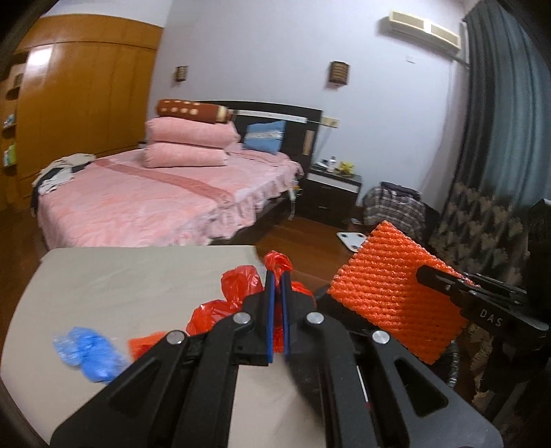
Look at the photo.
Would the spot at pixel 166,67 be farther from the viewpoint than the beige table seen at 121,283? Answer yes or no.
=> yes
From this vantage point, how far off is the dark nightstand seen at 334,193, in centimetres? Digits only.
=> 178.3
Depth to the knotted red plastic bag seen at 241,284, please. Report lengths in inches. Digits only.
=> 5.0
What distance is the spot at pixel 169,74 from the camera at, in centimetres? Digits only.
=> 230.3
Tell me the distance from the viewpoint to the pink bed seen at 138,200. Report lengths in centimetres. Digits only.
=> 75.5
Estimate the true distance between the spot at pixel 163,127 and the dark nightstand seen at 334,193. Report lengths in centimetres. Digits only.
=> 144.0
